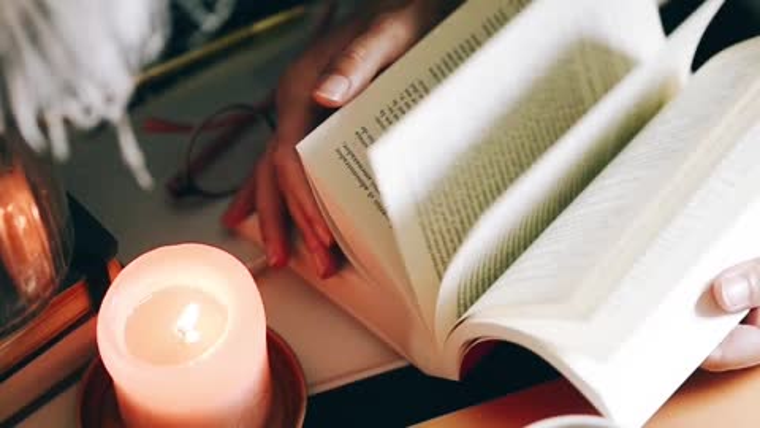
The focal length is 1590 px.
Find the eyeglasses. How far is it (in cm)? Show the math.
Location: (222, 151)
Edge pixels: (178, 198), (271, 102)
Size in pixels = sqrt((271 - 178)^2 + (198 - 102)^2) = 134 px
Real size: about 6.5 cm
Depth = focal length * real size / size in pixels = 1590 * 6.5 / 134 = 77.1 cm
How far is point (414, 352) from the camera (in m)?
0.682
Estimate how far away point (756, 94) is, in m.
0.681
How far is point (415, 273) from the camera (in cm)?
64.6
